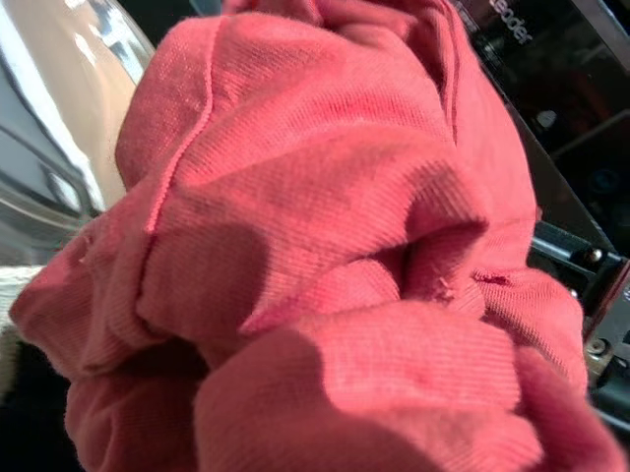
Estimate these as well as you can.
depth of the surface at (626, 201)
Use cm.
That's 20.7 cm.
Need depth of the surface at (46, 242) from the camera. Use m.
0.321 m.
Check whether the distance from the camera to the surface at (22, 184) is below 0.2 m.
no
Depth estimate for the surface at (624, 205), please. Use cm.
Roughly 20.8 cm from the viewpoint.
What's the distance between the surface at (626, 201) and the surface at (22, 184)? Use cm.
Around 40.9 cm, point to point.
